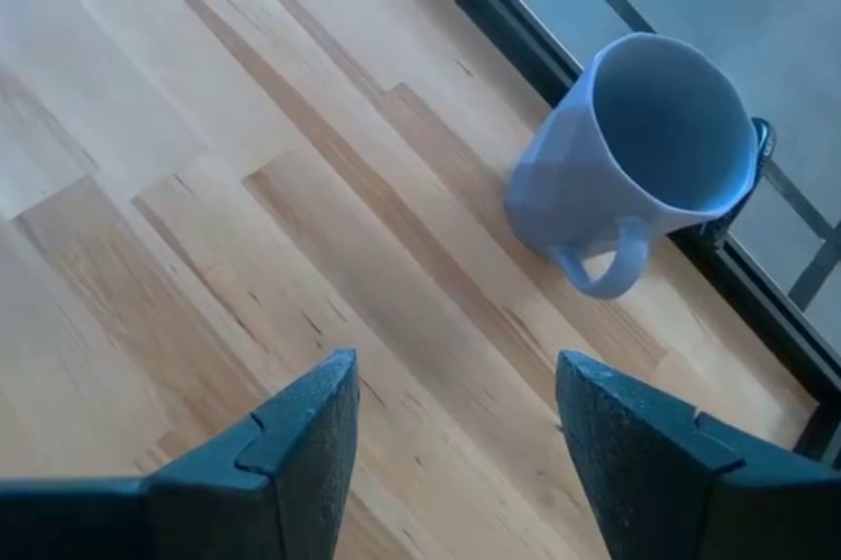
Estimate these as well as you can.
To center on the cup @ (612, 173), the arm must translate right.
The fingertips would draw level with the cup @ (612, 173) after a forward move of 108 millimetres.
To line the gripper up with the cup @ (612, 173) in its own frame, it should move 68 millimetres to the right and 26 millimetres up.
